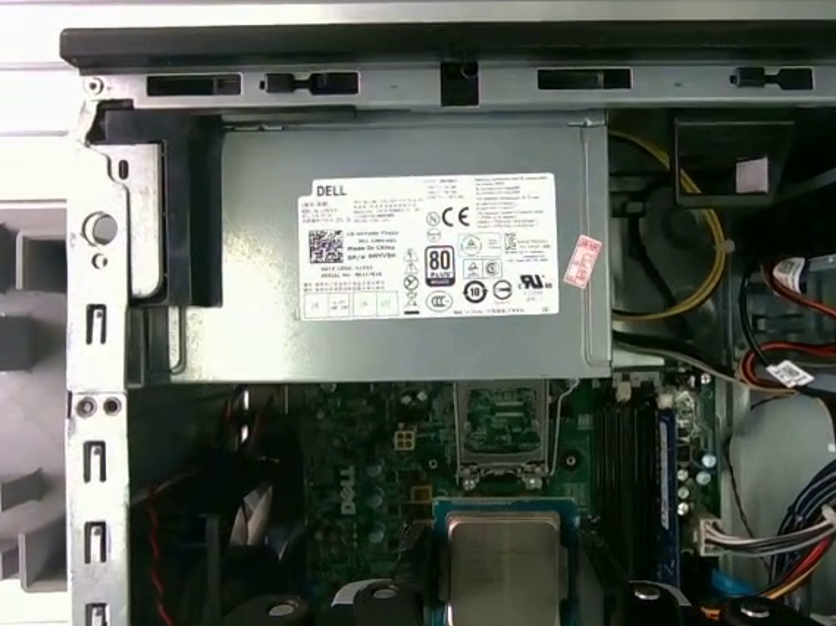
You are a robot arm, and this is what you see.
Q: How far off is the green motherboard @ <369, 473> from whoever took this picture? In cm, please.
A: Roughly 30.8 centimeters.
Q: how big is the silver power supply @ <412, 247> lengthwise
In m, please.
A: Roughly 0.115 meters.
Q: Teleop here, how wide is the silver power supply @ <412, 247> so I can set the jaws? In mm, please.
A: Roughly 78 millimeters.
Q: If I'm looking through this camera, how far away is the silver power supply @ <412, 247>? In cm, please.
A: Roughly 17.5 centimeters.
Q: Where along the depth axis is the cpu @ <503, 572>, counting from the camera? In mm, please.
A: Roughly 151 millimeters.
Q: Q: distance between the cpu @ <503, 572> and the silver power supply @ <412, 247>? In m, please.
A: Roughly 0.095 meters.
